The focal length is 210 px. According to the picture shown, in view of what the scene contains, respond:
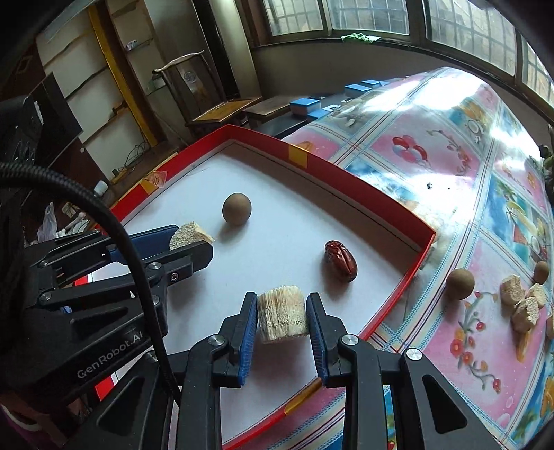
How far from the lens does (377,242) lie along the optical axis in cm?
14.8

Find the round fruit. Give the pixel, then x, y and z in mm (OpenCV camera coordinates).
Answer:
(236, 208), at (-33, -29, 163)

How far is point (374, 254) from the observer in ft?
0.47

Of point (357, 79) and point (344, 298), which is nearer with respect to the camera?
point (344, 298)

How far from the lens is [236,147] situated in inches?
9.94

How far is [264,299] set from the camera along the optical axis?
0.11 meters

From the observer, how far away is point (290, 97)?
113.6 cm

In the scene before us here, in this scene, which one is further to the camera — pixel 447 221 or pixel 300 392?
pixel 447 221

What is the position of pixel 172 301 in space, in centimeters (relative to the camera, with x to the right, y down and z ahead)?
(-8.3, 4.3, 14.9)

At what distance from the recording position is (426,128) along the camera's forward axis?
195 millimetres

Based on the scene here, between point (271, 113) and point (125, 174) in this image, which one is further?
point (125, 174)

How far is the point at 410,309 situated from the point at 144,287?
0.15 meters

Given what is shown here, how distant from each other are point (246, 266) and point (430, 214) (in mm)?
167

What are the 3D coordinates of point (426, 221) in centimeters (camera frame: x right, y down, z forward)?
(13.0, -2.2, 15.5)

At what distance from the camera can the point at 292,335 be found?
0.331ft

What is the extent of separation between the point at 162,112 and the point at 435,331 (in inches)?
79.14

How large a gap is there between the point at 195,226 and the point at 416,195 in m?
0.20

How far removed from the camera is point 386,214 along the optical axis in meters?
0.14
